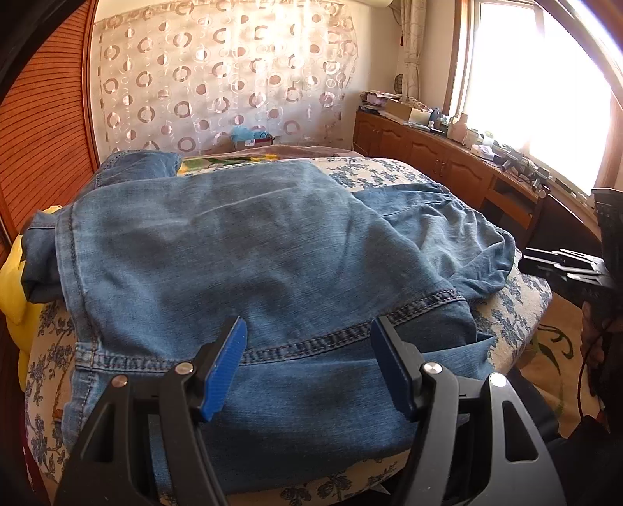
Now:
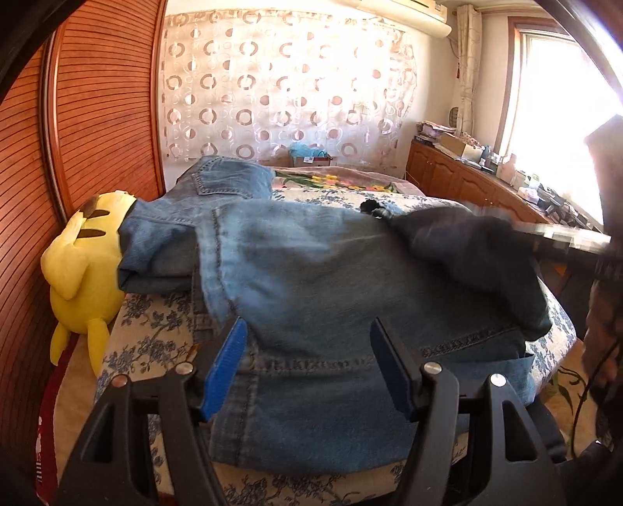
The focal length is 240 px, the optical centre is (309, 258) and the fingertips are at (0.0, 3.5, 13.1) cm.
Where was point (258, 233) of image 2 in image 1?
[113, 220]
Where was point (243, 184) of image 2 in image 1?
[135, 173]
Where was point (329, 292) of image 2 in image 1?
[186, 274]
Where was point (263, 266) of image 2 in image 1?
[119, 253]
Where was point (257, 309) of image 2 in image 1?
[101, 301]
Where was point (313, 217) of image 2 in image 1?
[176, 191]
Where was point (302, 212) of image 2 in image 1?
[165, 188]
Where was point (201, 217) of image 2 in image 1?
[61, 215]
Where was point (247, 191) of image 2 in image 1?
[134, 181]
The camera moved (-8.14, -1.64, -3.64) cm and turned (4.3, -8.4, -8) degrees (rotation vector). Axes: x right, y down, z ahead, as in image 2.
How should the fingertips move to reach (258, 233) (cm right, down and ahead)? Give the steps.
Match in image 1: (113, 220)
Lens distortion: too large to triangulate
Depth ≈ 19.5 cm
Right of the camera = (x − centre x) × depth ÷ focal length = (258 − 309) × 19.5 ÷ 240 = -4.1 cm
Down from the camera = (y − centre y) × depth ÷ focal length = (233 − 258) × 19.5 ÷ 240 = -2.0 cm
From the fingertips = (right, down, depth) − fingertips = (-4.1, -2.0, 19.5) − (0.0, 3.5, 13.1) = (-4.1, -5.5, 6.4) cm
Is that point where the fingertips would close? no
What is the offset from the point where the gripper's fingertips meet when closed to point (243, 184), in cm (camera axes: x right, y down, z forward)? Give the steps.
Match in image 1: (135, 173)
Lens distortion: too large to triangulate
Depth ≈ 30.5 cm
Right of the camera ≈ -8.9 cm
Down from the camera ≈ -10.1 cm
From the fingertips = (right, down, depth) − fingertips = (-8.9, -10.1, 30.5) − (0.0, 3.5, 13.1) = (-8.9, -13.6, 17.4) cm
Is that point where the fingertips would close? no
